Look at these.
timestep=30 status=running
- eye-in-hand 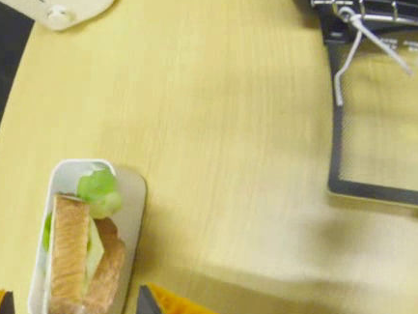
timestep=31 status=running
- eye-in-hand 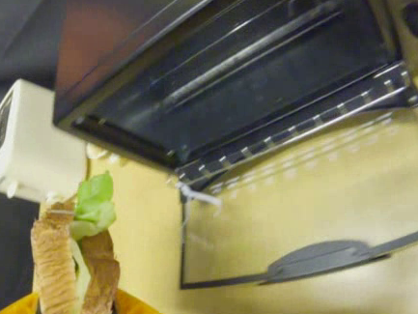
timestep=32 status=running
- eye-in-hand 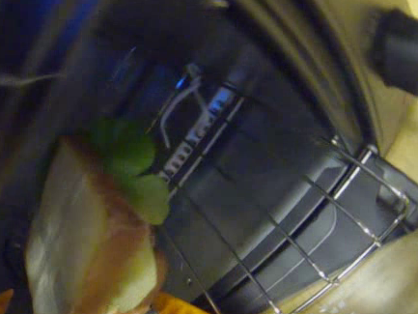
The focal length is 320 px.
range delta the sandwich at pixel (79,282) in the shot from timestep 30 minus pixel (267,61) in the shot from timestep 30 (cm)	-12.1
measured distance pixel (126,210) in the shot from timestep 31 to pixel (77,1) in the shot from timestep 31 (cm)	31.9
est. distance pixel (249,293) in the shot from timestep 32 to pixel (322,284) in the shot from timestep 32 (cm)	5.2
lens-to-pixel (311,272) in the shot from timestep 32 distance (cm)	17.2
